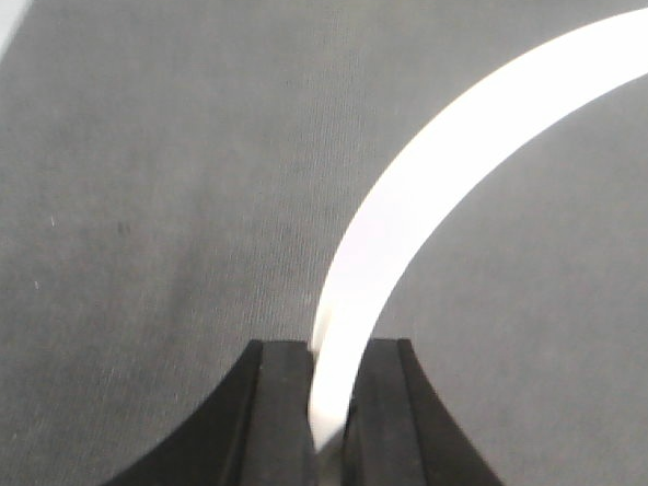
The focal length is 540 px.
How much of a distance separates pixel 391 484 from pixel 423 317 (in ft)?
0.930

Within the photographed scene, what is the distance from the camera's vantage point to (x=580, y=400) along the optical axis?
1.111 ft

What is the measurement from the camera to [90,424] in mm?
295

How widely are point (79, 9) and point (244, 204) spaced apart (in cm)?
22.7

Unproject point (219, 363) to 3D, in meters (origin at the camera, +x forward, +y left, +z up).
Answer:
(0.318, 0.061, -0.070)

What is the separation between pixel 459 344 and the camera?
34.4 centimetres

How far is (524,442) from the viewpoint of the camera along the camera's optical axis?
1.059 feet

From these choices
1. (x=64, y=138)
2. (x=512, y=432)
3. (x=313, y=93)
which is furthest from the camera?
(x=313, y=93)

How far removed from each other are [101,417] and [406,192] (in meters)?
0.265

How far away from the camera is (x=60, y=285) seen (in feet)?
1.078

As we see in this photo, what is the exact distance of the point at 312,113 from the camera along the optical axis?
1.362 ft

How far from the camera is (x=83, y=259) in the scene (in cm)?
33.8

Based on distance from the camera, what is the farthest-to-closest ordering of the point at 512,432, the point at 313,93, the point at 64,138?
1. the point at 313,93
2. the point at 64,138
3. the point at 512,432

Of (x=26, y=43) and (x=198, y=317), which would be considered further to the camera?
(x=26, y=43)

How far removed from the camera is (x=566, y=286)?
374 mm

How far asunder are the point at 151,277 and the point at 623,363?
0.303 meters

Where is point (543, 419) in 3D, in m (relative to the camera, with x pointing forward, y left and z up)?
(0.330, -0.130, -0.105)

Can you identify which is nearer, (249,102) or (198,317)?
(198,317)

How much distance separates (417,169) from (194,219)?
28.5 cm

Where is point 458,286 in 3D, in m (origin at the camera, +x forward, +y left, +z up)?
(0.363, -0.089, -0.029)

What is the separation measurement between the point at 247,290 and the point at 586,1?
0.436m

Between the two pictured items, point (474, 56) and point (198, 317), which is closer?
point (198, 317)

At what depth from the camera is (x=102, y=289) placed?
13.00 inches
